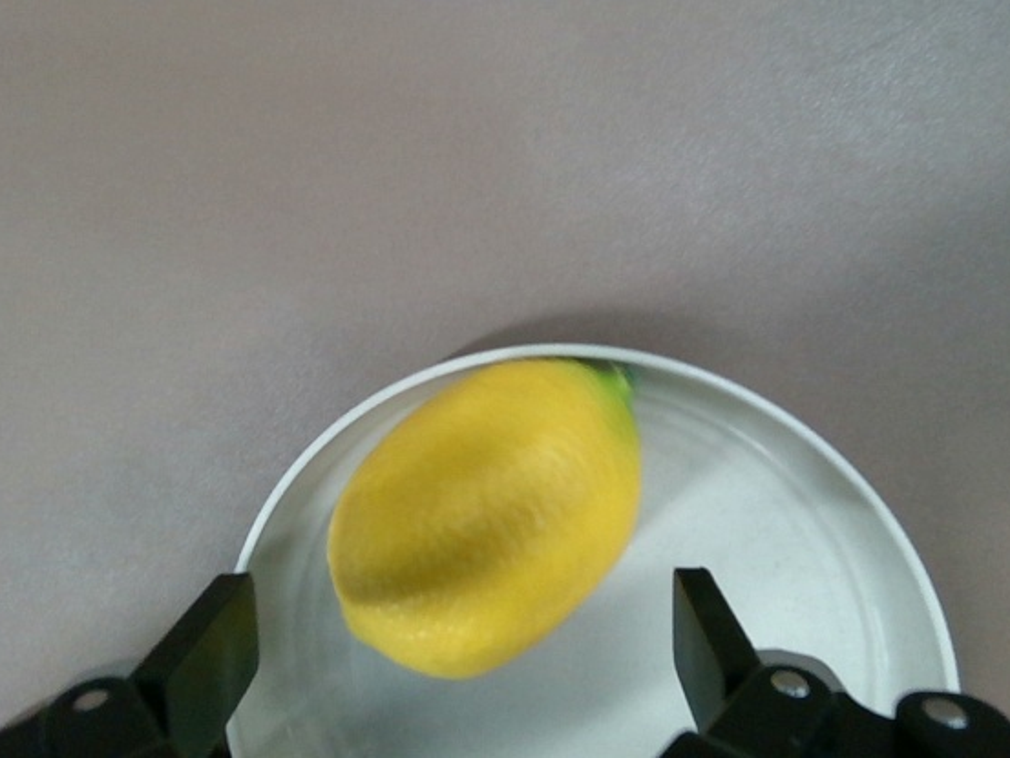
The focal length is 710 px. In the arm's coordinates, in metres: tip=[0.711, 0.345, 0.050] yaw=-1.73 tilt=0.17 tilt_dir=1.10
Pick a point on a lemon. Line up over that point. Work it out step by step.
Lemon: pixel (486, 515)
Going straight down, the gripper lands at: (467, 579)
Gap right in the image ≈ 0.009 m
Gap up in the image ≈ 0.022 m
Image right, in the arm's axes = (cos(yaw), sin(yaw)) = (cos(-1.73), sin(-1.73)) = (-0.159, -0.987)
Image up, in the arm's axes = (-sin(yaw), cos(yaw)) = (0.987, -0.159)
Move = gap right · image right + gap up · image up = 0.009 · (-0.159, -0.987) + 0.022 · (0.987, -0.159) = (0.020, -0.012) m
New position = tip + move = (0.711, 0.345) + (0.020, -0.012) = (0.731, 0.333) m
Length of the move = √(0.020² + (-0.012)²) = 0.023 m
Lined up already (within 0.02 m)? 0.023 ≥ 0.02, so no
